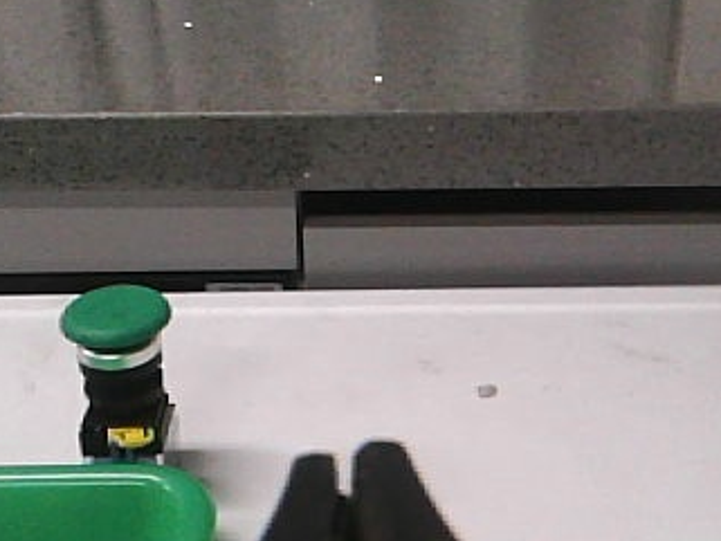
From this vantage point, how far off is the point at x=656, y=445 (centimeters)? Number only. 44.8
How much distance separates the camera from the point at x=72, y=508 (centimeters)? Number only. 38.8
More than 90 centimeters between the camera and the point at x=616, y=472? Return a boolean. False
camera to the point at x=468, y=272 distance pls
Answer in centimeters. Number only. 56.8
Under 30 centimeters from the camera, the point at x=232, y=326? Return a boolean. False
